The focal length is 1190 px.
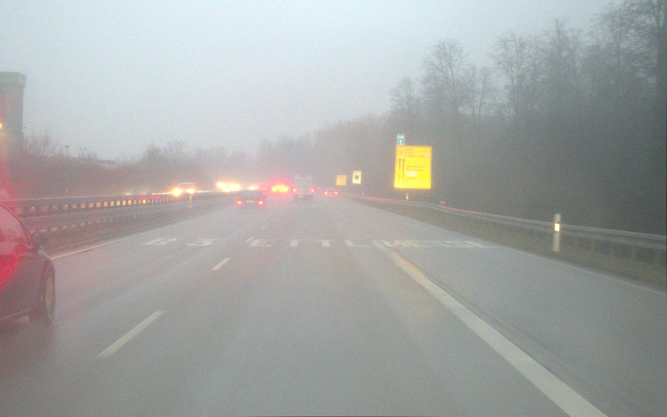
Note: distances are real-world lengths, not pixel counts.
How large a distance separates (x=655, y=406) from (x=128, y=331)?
558cm

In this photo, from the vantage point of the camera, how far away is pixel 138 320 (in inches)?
533

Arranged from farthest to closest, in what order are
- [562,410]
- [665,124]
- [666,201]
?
[665,124] → [666,201] → [562,410]

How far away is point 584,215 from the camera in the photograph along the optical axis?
2960 centimetres

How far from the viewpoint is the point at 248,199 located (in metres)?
68.8

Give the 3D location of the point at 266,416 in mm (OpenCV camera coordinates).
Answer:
(-432, 1415, 8012)

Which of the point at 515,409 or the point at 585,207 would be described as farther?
the point at 585,207

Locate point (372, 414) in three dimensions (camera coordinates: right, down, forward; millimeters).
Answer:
(280, 1402, 7986)

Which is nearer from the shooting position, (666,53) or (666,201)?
(666,201)

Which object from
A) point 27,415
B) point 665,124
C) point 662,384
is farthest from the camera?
point 665,124

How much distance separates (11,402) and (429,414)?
9.64 ft

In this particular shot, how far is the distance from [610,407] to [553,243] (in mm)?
21922

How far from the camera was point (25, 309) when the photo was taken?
1140 cm

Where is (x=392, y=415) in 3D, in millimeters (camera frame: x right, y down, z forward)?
(406, 1386, 7879)

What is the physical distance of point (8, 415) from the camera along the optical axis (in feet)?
25.8

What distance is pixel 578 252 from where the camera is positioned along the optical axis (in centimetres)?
2982

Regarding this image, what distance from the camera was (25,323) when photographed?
11.5 m

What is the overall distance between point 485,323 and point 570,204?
16.9 meters

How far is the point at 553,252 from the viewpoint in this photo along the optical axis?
97.4 feet

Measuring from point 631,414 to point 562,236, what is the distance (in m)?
21.9

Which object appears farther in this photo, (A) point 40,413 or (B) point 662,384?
(B) point 662,384

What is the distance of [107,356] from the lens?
10.9m

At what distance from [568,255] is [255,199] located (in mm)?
40370
